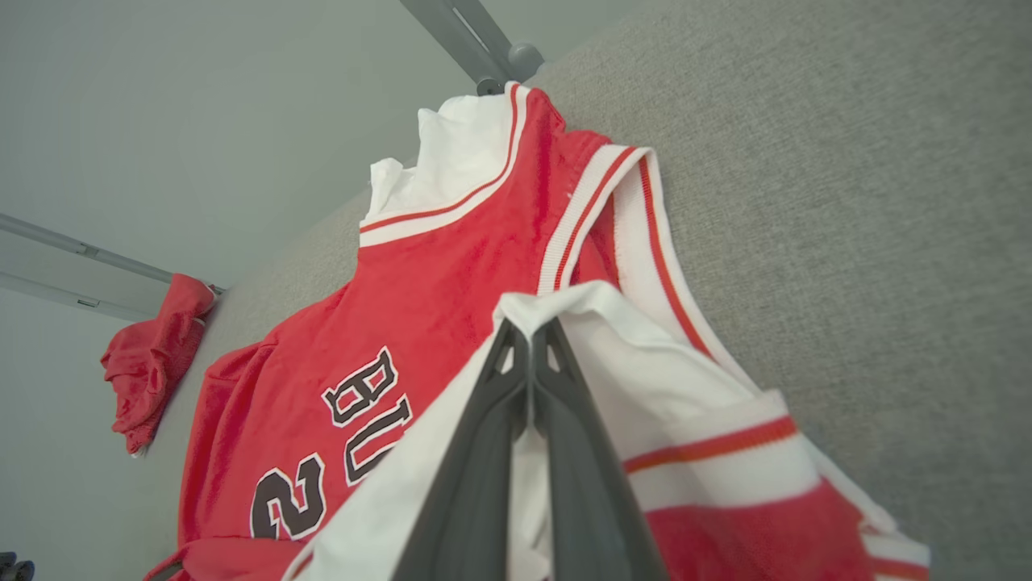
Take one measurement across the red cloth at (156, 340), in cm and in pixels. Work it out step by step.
Physical size ≈ 20.7 cm
Edge pixels: (112, 427), (189, 277)
Apparent size = sqrt((189 - 112)^2 + (427 - 277)^2) = 169 px
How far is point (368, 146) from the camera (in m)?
0.661
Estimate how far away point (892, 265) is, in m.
0.108
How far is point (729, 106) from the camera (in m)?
0.160
